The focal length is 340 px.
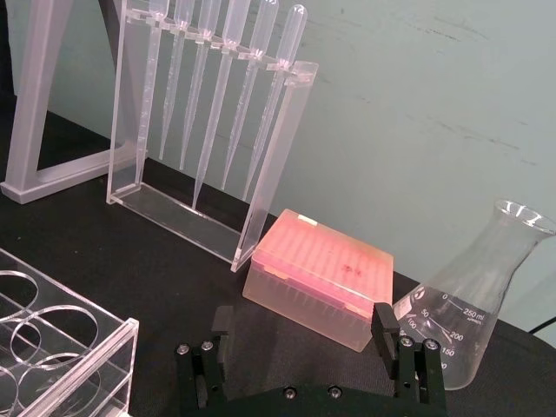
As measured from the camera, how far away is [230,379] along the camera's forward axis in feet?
0.77

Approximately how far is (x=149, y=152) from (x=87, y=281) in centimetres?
59.8

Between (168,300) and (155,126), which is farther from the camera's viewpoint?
(155,126)

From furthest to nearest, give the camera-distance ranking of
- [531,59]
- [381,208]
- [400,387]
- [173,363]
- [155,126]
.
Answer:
[155,126] > [381,208] > [531,59] > [173,363] > [400,387]

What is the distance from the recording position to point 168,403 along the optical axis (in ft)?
0.69

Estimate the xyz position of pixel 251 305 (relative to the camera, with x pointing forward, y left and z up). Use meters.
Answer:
(0.295, 0.022, -0.083)

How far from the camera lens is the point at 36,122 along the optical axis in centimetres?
28.8

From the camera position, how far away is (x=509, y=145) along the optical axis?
566 millimetres

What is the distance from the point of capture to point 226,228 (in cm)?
36.3

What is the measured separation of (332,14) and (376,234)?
0.42 m

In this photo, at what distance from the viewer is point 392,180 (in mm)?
657

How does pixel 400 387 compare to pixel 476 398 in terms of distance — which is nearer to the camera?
pixel 400 387

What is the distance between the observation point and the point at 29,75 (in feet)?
0.90

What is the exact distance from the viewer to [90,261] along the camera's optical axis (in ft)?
0.93

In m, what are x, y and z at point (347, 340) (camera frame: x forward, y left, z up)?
(0.284, -0.059, -0.109)

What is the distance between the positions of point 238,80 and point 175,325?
0.54m

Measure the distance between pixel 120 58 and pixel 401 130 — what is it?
1.591 ft

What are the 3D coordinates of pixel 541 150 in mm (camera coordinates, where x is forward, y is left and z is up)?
(554, -432, 96)

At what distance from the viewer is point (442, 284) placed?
0.880 ft

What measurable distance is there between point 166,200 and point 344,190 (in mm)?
415

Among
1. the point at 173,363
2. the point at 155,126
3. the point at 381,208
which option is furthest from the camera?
the point at 155,126

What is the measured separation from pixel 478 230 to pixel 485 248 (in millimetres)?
459

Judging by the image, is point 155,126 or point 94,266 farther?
point 155,126
